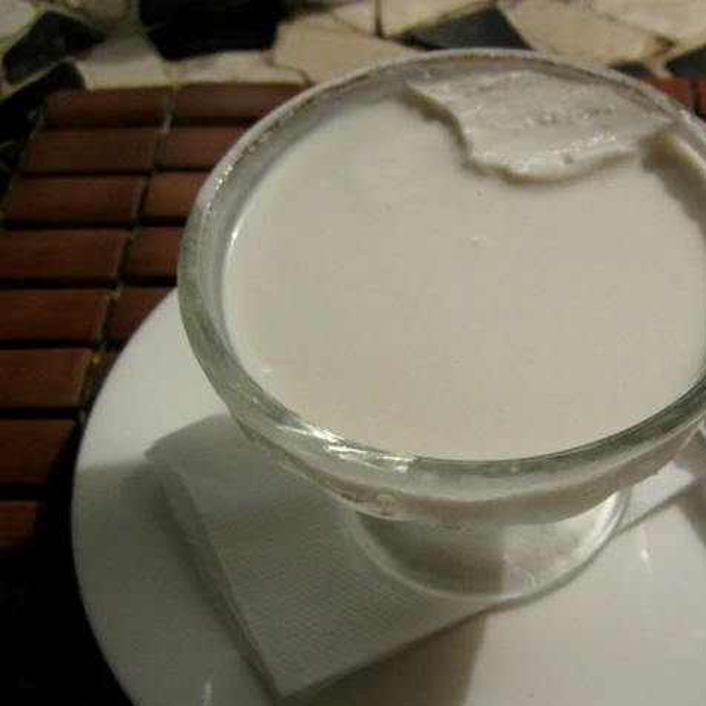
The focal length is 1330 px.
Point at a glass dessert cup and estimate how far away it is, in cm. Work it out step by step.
Location: (463, 496)
Opposite edges: (187, 224), (659, 469)
Size in the image = sqrt((659 - 187)^2 + (469 - 224)^2) = 532 px
True size: about 9.1 cm
Depth = focal length * true size / size in the image = 1330 * 9.1 / 532 = 22.8 cm
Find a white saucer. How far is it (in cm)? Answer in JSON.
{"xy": [500, 678], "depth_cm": 24.2}
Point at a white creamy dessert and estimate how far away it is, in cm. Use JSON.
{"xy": [481, 276], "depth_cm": 23.7}
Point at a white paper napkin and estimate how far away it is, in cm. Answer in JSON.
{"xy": [325, 570], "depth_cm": 24.9}
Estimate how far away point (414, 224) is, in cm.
24.5
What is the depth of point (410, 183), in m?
0.251
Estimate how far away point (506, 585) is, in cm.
25.5
